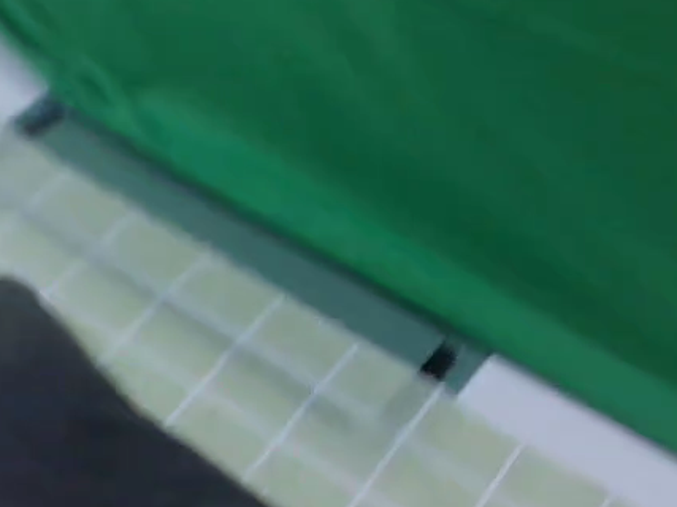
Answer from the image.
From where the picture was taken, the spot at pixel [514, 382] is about 73.8 centimetres away.
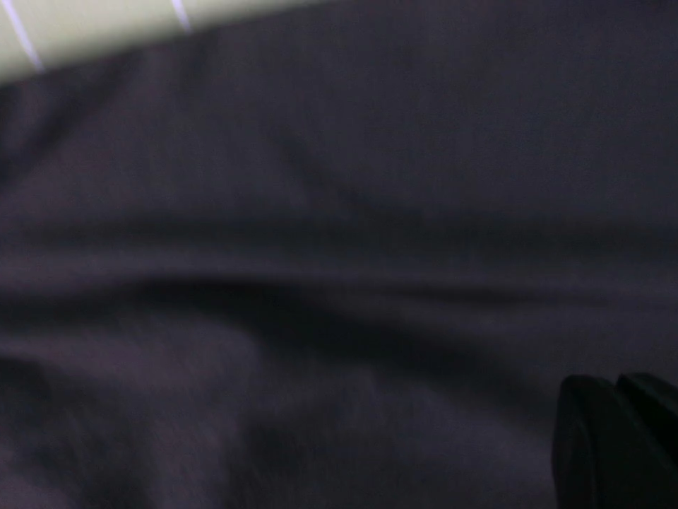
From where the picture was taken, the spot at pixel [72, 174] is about 19.9 centimetres away.
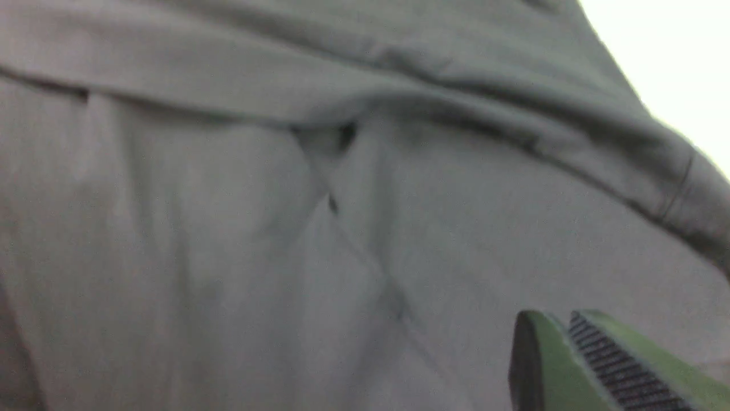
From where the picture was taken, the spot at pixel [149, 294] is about 27.4 centimetres away.
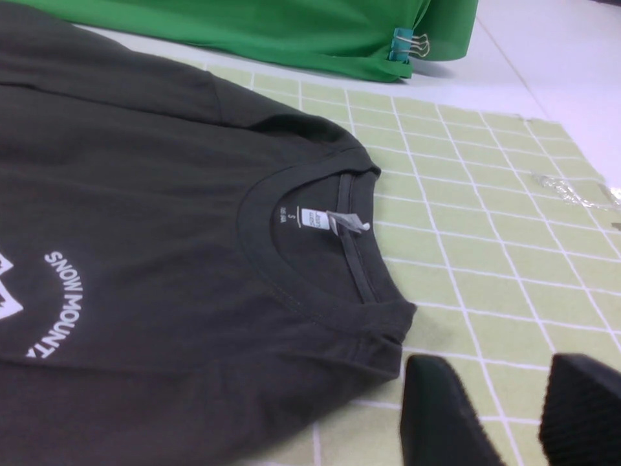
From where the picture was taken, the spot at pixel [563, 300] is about 40.1 centimetres away.
